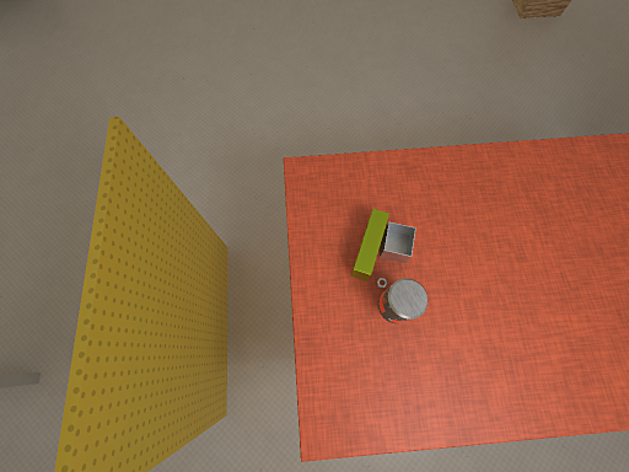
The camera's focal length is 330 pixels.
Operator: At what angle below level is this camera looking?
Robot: around 70 degrees
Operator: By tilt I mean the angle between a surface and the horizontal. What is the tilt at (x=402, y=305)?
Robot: around 1 degree
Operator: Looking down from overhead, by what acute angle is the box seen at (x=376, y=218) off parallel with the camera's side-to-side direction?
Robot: around 71 degrees
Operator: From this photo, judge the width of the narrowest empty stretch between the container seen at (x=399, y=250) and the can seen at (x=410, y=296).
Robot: around 6 cm
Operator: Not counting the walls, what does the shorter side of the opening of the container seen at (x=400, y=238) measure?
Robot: around 6 cm
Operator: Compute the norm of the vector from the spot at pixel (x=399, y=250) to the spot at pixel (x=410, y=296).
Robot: around 16 cm
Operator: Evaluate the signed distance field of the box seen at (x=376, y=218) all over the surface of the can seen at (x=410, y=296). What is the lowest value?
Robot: around 4 cm
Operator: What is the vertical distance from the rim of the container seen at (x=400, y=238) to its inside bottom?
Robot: around 5 cm
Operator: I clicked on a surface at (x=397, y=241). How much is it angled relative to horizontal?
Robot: around 1 degree
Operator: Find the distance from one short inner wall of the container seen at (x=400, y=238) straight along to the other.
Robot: around 6 cm
